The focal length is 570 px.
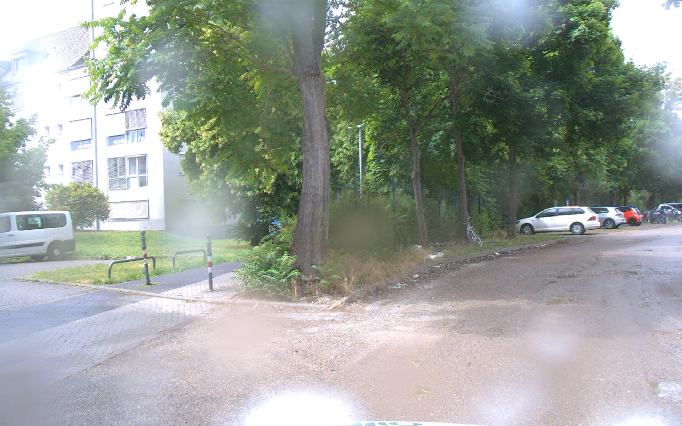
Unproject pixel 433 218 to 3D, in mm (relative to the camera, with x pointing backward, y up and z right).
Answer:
(-19335, -298, 2917)

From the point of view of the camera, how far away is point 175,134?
25.9m

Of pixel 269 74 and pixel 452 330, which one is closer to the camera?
pixel 452 330

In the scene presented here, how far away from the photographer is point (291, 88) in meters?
10.4

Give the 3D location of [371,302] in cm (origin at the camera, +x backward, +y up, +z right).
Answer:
(-931, -144, 39)

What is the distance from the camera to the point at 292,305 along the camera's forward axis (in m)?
8.77

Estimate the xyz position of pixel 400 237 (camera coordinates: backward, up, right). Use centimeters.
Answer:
(-1609, -75, 151)

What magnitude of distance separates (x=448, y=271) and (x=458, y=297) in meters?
3.51

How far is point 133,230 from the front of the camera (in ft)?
126

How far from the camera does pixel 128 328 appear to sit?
25.8ft

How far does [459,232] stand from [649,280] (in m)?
12.7

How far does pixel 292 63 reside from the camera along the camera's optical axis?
984cm

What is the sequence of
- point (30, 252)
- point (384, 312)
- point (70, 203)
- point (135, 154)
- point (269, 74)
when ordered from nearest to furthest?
1. point (384, 312)
2. point (269, 74)
3. point (30, 252)
4. point (70, 203)
5. point (135, 154)

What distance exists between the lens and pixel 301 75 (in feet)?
31.6

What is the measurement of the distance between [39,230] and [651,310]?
21.9m

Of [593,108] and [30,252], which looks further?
[30,252]

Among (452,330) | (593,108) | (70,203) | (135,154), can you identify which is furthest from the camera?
(135,154)

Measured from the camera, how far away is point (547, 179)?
38.6 metres

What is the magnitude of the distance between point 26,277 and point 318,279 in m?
8.69

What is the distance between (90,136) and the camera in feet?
142

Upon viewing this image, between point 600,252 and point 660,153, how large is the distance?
151 ft

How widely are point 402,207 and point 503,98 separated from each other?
5.30 meters
